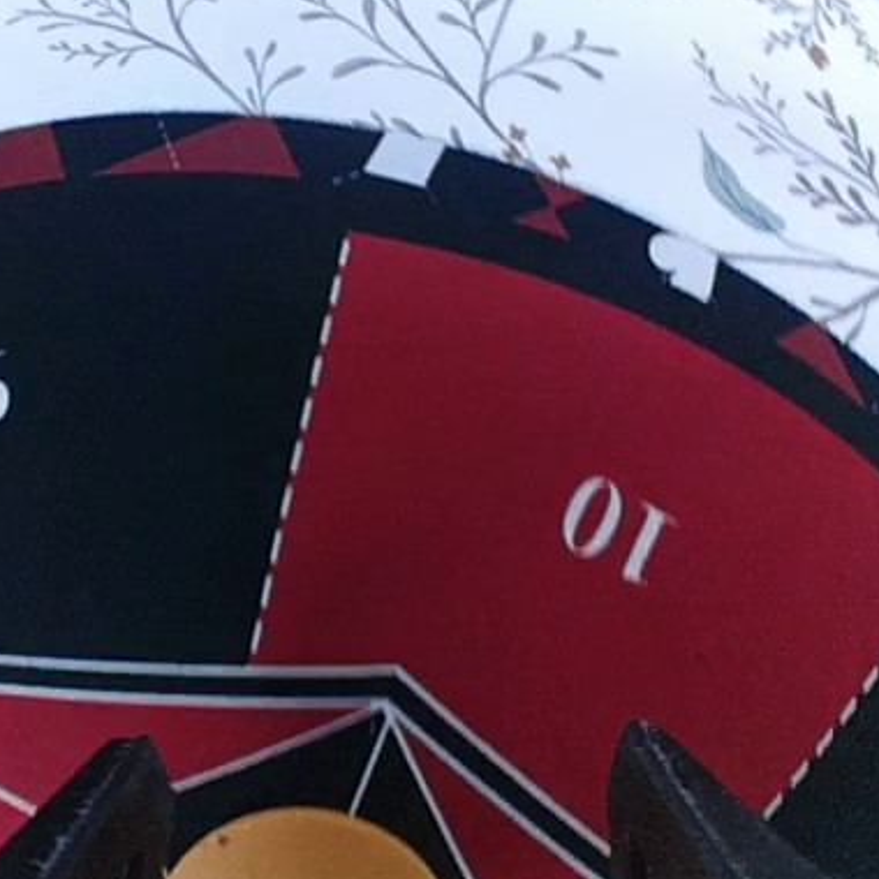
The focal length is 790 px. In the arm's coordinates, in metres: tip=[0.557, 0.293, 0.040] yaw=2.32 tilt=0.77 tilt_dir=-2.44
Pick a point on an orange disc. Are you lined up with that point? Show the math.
Orange disc: pixel (301, 877)
Where the gripper would land if lowered vertically: (378, 749)
Error right in the image ≈ -0.013 m
Error up in the image ≈ -0.022 m
Image right, in the arm's axes = (cos(yaw), sin(yaw)) = (cos(2.32), sin(2.32)) = (-0.681, 0.732)
Image up, in the arm's axes = (-sin(yaw), cos(yaw)) = (-0.732, -0.681)
Move = error right × image right + error up × image up = -0.013 × (-0.681, 0.732) + (-0.022) × (-0.732, -0.681) = (0.025, 0.005) m
New position = tip + move = (0.557, 0.293) + (0.025, 0.005) = (0.582, 0.298) m
Distance to move = √(0.025² + 0.005²) = 0.025 m
Lined up (within 0.02 m)? 0.025 ≥ 0.02, so no
